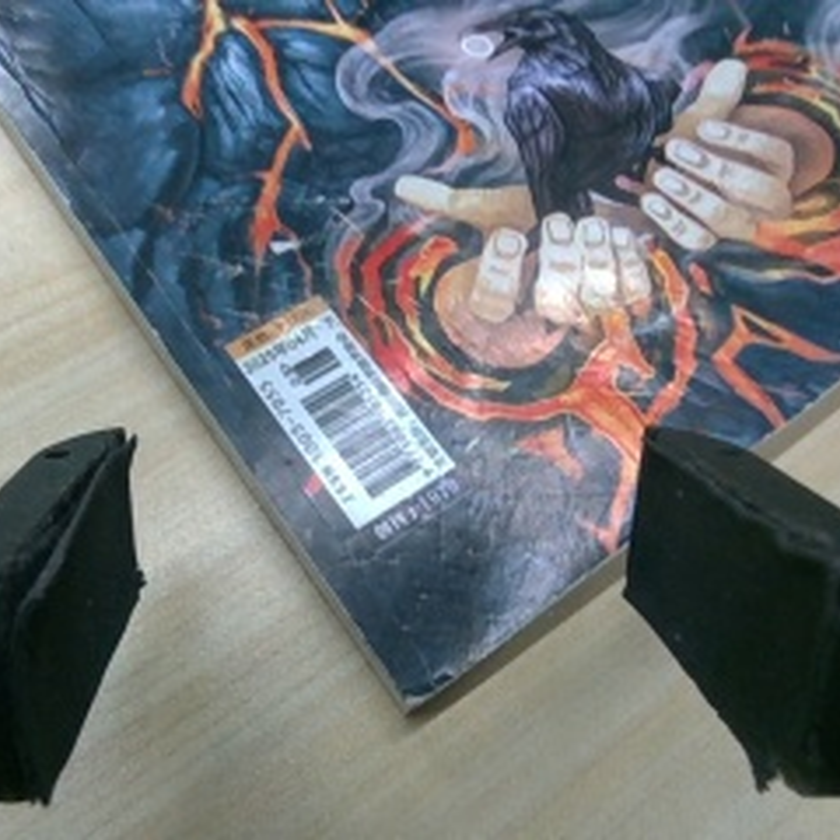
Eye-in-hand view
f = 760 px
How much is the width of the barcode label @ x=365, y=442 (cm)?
About 2 cm.
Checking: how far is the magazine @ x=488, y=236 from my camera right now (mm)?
About 153 mm.
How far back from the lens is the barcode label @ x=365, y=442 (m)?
About 0.13 m.
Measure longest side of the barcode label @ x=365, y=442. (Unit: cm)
About 4 cm.
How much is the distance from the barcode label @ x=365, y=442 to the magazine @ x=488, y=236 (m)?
About 0.05 m.
